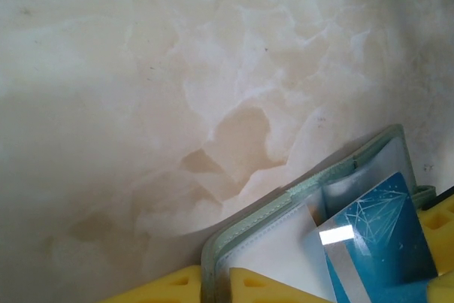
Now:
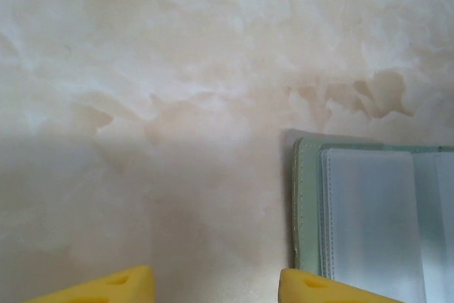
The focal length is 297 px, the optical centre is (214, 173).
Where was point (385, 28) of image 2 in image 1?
[223, 41]
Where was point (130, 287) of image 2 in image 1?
on the gripper
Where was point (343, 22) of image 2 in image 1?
[143, 57]
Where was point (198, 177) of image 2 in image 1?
out of view
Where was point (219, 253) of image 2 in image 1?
out of view
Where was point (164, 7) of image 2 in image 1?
out of view
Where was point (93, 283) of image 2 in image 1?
on the gripper
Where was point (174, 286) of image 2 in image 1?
out of view
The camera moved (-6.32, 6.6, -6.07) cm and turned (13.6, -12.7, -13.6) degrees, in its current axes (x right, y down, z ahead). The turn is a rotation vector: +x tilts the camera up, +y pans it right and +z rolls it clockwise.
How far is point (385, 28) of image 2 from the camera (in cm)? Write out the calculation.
Same point in image 1: (223, 41)
Lens distortion: small
With the camera's turn undone = (223, 41) rotated by (-13.6, 12.7, 13.6) degrees = (309, 128)
Shift in y = 128 - 28 = 100 px
Pixels from centre = 128 - 173 = -45 px
Depth = (focal length · move down - pixels from centre · move ahead) / shift = (297 · 6.6 - (-45) · (-6.07)) / 100 = (1960.2 - 273.15) / 100 = 1687.05 / 100 = 16.9 cm
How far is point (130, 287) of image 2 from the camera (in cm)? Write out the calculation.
Same point in image 1: it moves with the camera, so can't triangulate
Estimated depth ≈ 7.5 cm
